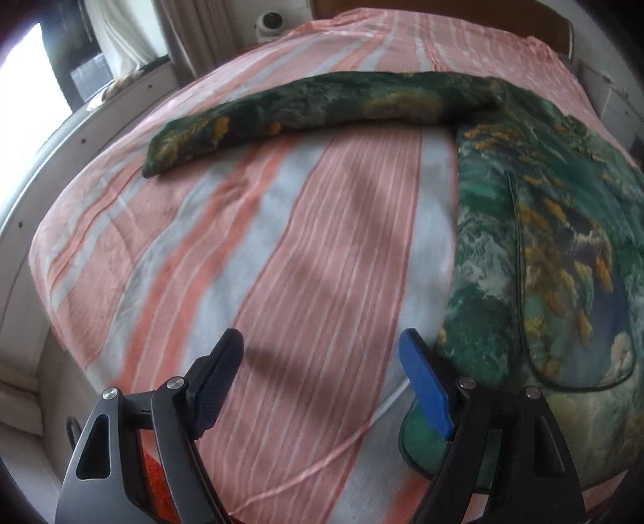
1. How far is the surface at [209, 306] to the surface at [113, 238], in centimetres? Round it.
About 13 centimetres
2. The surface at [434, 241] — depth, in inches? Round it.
About 5 inches
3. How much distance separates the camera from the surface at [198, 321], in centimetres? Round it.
About 13 centimetres
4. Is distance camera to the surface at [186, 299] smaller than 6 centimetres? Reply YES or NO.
NO
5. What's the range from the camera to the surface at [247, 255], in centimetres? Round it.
About 14 centimetres
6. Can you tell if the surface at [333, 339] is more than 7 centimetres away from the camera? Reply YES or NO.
YES
